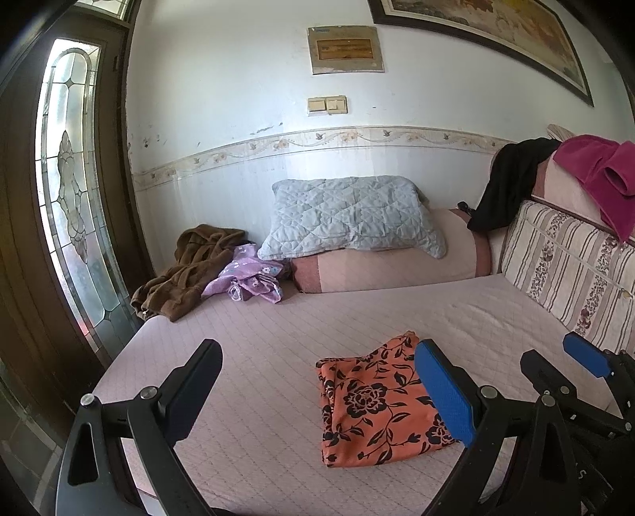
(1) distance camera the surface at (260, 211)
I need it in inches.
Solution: ~43.0 in
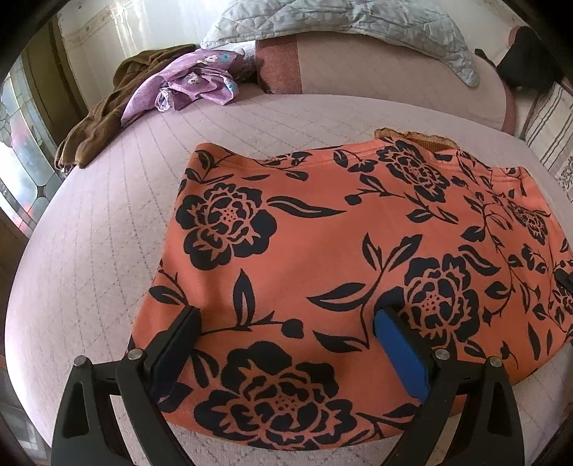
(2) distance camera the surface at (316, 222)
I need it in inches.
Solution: ~5.3 in
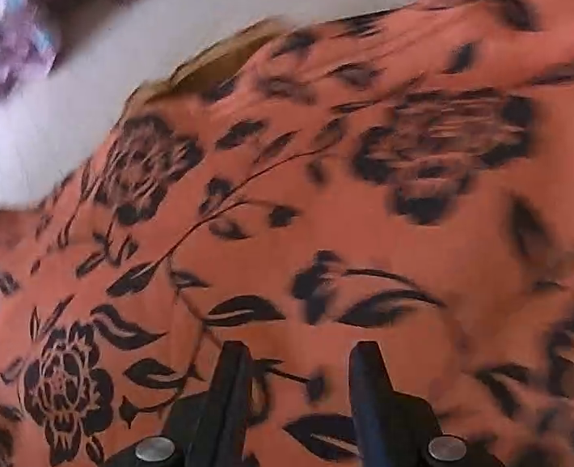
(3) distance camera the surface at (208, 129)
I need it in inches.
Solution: ~10.3 in
